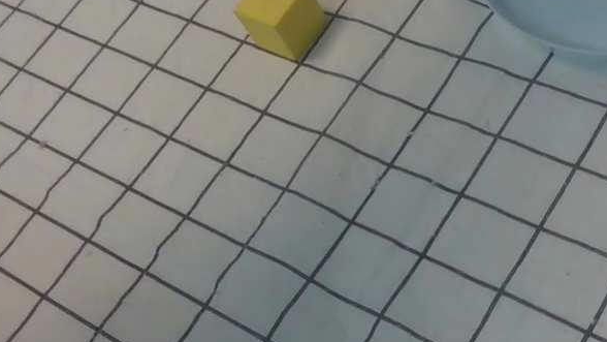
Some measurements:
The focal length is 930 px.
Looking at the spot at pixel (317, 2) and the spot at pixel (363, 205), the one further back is the spot at pixel (317, 2).
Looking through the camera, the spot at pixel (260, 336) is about 0.493 m away.
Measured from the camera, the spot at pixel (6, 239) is 0.596 m away.
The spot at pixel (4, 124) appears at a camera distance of 0.653 m.
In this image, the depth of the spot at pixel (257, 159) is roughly 0.558 m.
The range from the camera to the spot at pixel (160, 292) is 0.531 m.
